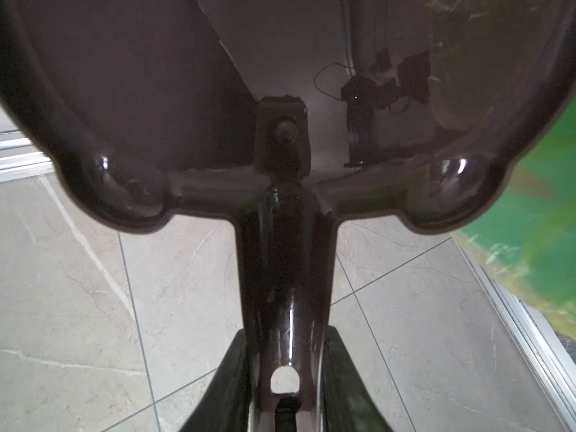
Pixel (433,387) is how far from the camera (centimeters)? Looks like 33.0 cm.
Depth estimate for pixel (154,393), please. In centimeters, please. 24.9 cm or so.
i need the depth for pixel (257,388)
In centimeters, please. The depth is 6.5 cm.
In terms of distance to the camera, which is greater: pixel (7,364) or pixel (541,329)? The more distant is pixel (541,329).
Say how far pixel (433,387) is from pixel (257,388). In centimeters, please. That's roughly 37.2 cm.
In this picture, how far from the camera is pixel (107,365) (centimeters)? Around 24.6 cm.
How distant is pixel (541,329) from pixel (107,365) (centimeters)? About 50.6 cm, straight-line.
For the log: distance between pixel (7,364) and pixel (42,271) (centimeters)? The distance is about 7.9 cm.
